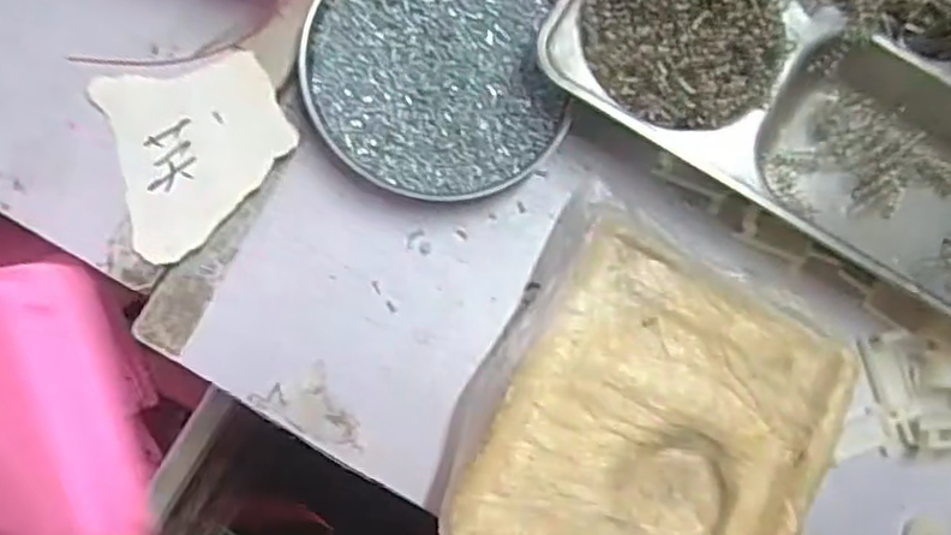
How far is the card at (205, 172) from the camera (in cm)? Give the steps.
Opposite edges: (124, 72), (179, 262)
Real size ≈ 9.9 cm
Apparent size = √((179 − 124)² + (262 − 72)²) = 198 px
Focal length ≈ 760 px
Depth = focal length × real size / apparent size = 760 × 9.9 / 198 = 38.0 cm
